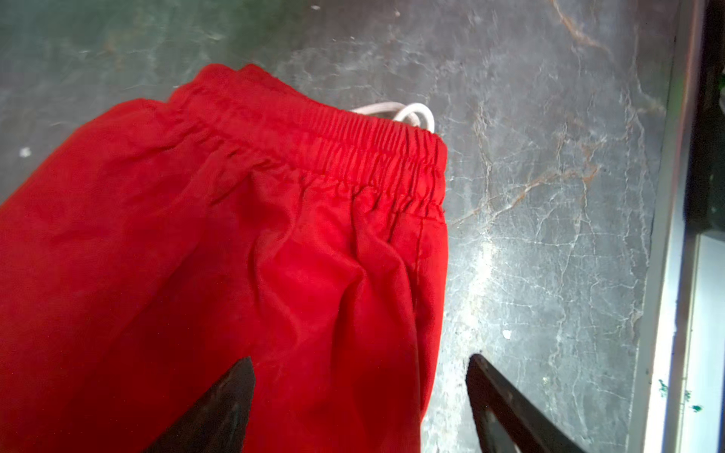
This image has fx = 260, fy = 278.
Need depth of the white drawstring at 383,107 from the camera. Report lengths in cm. Close to 18.3 centimeters.
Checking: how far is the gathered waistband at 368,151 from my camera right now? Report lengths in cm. That's 13.8 centimeters.
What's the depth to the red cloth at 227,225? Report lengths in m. It's roughly 0.143 meters from the lens.
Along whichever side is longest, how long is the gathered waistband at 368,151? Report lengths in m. 0.148 meters or so.
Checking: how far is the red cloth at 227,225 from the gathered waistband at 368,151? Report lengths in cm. It comes to 8.7 centimeters.
